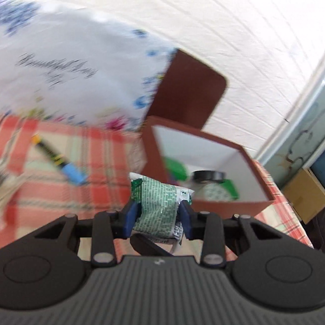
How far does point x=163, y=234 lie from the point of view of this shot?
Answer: Its depth is about 133mm.
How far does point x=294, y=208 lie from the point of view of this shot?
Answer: Its depth is about 1168mm.
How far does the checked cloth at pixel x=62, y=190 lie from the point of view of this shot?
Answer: Its depth is about 258mm.
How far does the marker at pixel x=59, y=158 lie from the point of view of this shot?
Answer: Its depth is about 282mm.
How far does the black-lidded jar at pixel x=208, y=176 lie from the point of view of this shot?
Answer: Its depth is about 386mm.
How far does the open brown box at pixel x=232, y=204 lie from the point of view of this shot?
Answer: Its depth is about 289mm.
